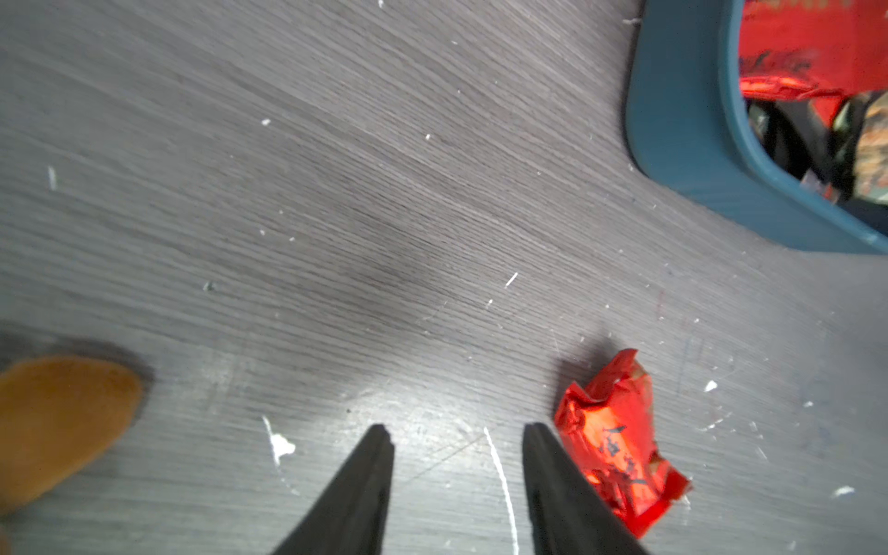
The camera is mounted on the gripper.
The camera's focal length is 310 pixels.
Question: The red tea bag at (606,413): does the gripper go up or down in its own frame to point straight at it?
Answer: Go down.

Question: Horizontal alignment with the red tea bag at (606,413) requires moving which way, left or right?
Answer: Right, that's it.

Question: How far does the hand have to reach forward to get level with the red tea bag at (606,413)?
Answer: Roughly 49 millimeters.

